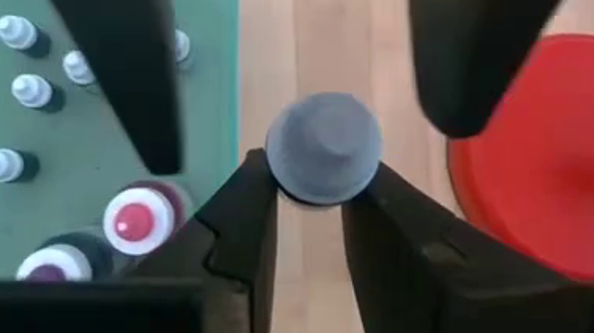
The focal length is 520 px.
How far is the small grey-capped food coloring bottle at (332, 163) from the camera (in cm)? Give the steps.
True span: about 1.7 cm
Edge pixels: (301, 100), (350, 198)
Apparent span = sqrt((350 - 301)^2 + (198 - 100)^2) = 110 px
Distance = focal length * true span / apparent span = 520 * 1.7 / 110 = 8.0 cm
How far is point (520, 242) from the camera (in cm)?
28.4
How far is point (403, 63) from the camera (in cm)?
32.7
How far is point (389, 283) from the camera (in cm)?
7.6
